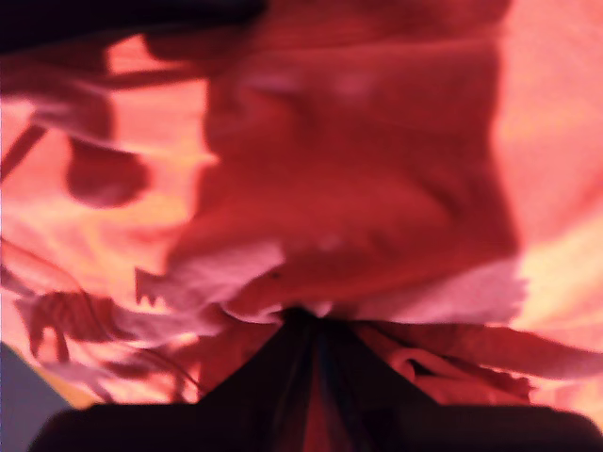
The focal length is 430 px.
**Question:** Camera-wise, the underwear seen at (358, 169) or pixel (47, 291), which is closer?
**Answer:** underwear seen at (358, 169)

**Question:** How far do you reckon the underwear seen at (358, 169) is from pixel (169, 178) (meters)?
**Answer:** 0.05

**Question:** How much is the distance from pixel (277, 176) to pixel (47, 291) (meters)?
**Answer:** 0.08

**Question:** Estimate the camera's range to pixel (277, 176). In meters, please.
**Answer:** 0.11

